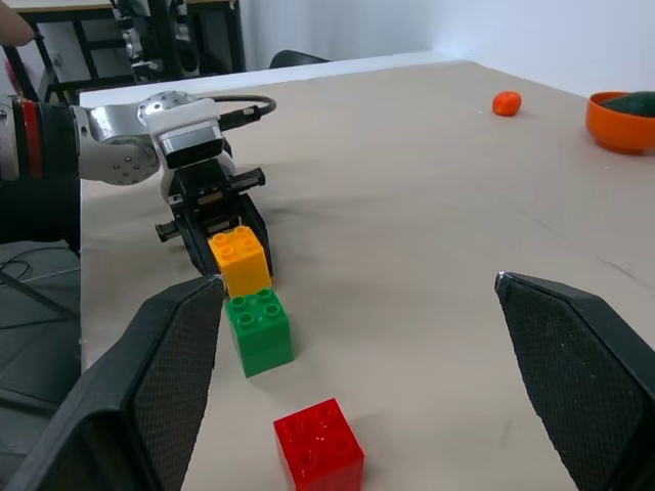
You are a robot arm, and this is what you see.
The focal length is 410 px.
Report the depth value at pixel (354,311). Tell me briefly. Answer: Looks like 11.1 in.
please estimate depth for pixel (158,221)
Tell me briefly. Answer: Depth: 14.7 in.
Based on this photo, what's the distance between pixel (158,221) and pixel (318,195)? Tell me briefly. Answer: About 6.1 in.
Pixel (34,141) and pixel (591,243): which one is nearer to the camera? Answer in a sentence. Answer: Pixel (34,141) is closer to the camera.
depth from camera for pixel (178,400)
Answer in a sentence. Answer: Its depth is about 2.8 in.
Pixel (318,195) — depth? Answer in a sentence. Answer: I'd say 16.1 in.
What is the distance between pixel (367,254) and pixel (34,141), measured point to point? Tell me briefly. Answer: Best guess: 10.3 in.
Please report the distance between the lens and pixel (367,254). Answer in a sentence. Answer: I'd say 13.1 in.
